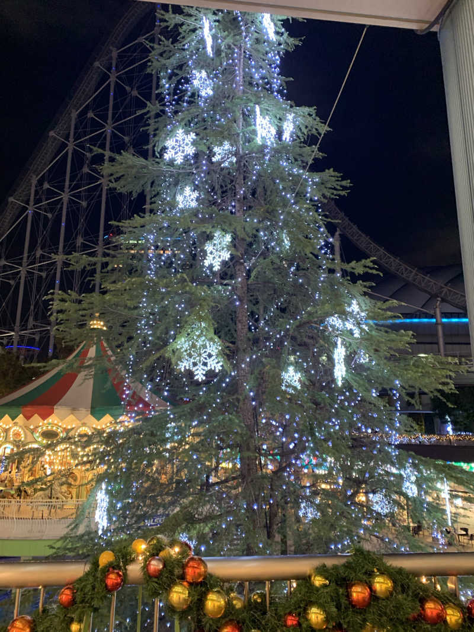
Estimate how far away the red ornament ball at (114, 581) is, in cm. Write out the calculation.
Endpoints: (112, 567), (112, 592)
Real span ≈ 9.4 cm
Apparent span = 592 - 567 = 25 px
Focal length ≈ 460 px
Depth = focal length × real span / apparent span = 460 × 9.4 / 25 = 173.0 cm
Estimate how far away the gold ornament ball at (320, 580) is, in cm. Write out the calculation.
Endpoints: (310, 581), (328, 581)
Real span ≈ 7.1 cm
Apparent span = 328 - 310 = 18 px
Depth = focal length × real span / apparent span = 460 × 7.1 / 18 = 181.4 cm
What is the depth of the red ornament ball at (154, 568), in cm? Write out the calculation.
Endpoints: (154, 556), (154, 578)
Real span ≈ 8.4 cm
Apparent span = 578 - 556 = 22 px
Depth = focal length × real span / apparent span = 460 × 8.4 / 22 = 175.6 cm
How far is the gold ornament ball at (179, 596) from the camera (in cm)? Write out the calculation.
Endpoints: (179, 582), (179, 611)
Real span ≈ 11.4 cm
Apparent span = 611 - 582 = 29 px
Depth = focal length × real span / apparent span = 460 × 11.4 / 29 = 180.8 cm
